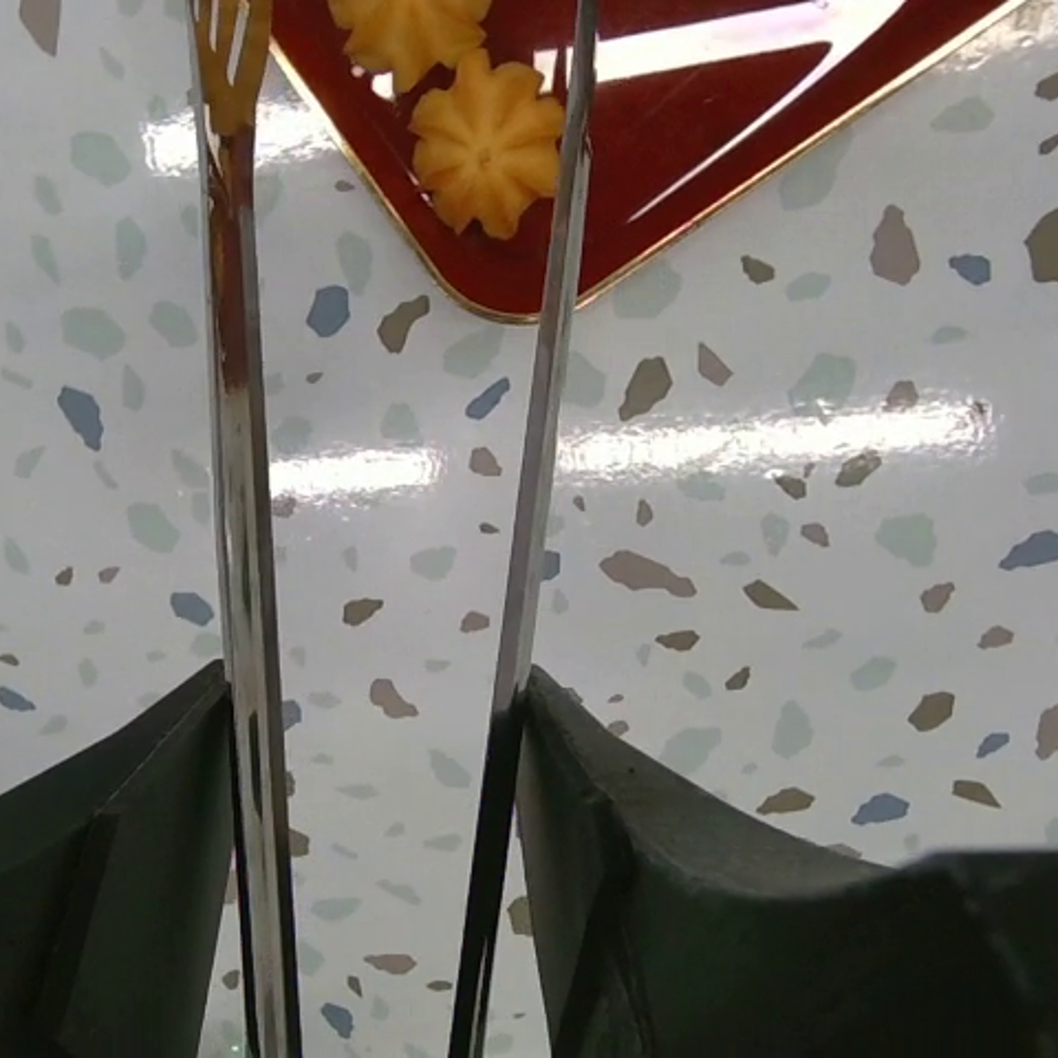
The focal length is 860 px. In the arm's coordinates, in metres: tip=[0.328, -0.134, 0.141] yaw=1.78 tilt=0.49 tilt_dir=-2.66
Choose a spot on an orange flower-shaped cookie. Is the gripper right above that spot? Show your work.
Orange flower-shaped cookie: pixel (490, 131)
Where the gripper would land: (452, 467)
Gap right in the picture ≈ 0.010 m
Gap up in the picture ≈ 0.094 m
Picture right, in the arm's axes = (cos(yaw), sin(yaw)) = (cos(1.78), sin(1.78)) = (-0.208, 0.978)
Picture up, in the arm's axes = (-sin(yaw), cos(yaw)) = (-0.978, -0.208)
Move = gap right × picture right + gap up × picture up = 0.010 × (-0.208, 0.978) + 0.094 × (-0.978, -0.208) = (-0.094, -0.010) m
Target = tip + move = (0.328, -0.134) + (-0.094, -0.010) = (0.234, -0.144) m
Length of the move = √((-0.094)² + (-0.010)²) = 0.095 m
Lined up (within 0.02 m)? 0.095 ≥ 0.02, so no
